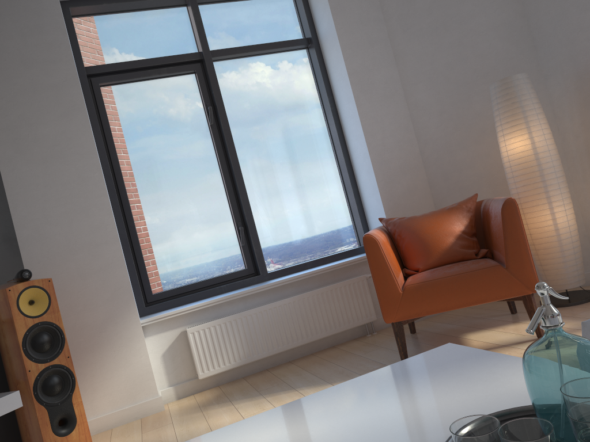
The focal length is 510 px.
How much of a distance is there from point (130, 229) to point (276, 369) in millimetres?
1489

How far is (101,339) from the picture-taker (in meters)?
3.29

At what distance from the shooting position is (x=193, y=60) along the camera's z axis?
407cm

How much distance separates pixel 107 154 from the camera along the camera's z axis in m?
3.84

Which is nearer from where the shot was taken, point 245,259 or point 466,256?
point 466,256

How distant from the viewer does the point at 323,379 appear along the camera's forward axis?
310cm

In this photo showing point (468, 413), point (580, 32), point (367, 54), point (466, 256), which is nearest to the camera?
point (468, 413)

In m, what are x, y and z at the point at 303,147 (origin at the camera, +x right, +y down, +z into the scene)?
(0.08, -0.63, 4.35)

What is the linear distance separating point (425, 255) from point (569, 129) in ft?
4.88

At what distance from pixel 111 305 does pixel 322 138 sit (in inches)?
86.5

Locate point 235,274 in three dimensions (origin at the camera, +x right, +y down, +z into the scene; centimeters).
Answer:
(-46, 42, 401)

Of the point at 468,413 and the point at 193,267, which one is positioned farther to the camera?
the point at 193,267

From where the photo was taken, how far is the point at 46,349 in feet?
8.95

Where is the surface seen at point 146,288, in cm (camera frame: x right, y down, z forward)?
(-111, 50, 380)

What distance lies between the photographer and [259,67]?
4.30 m

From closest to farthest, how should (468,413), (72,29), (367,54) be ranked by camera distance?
1. (468,413)
2. (72,29)
3. (367,54)

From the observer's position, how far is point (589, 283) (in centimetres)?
369

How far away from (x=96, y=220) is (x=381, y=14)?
275cm

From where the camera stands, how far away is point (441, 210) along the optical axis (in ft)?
11.0

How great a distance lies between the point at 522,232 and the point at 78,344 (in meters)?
2.75

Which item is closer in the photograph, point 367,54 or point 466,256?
point 466,256

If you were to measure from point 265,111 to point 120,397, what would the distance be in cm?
245

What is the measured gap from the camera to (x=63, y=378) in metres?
2.76
